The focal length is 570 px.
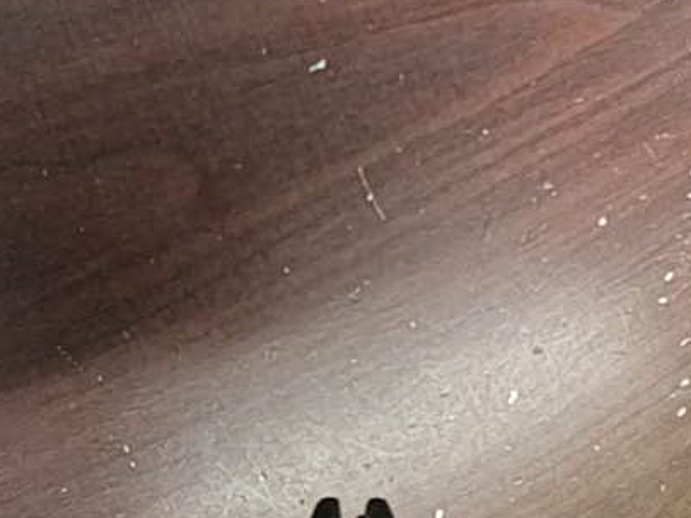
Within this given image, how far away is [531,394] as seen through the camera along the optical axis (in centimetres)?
19.8

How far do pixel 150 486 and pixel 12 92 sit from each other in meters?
0.135

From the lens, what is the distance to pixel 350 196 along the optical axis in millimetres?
180

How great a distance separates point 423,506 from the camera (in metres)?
0.192

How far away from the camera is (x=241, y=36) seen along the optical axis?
0.558 feet

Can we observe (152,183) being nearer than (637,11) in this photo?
Yes

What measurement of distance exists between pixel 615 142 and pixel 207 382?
0.169 meters

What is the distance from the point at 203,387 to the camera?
0.573ft

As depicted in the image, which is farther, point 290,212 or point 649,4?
point 649,4

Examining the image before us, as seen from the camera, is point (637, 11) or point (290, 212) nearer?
point (290, 212)

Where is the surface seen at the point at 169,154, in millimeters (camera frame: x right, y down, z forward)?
(-54, -32, 168)

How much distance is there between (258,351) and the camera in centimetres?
17.7

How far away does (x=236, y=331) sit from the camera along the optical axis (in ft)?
0.577

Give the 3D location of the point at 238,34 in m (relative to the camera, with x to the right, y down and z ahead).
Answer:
(-0.034, -0.071, 0.170)

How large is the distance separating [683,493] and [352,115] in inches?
8.72

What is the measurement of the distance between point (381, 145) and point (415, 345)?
66 mm

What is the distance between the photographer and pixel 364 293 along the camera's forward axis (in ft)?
0.600

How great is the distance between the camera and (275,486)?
0.181m

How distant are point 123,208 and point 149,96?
36mm

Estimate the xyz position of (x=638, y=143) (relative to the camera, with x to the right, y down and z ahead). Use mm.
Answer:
(115, -44, 201)

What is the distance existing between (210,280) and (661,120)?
0.182 meters
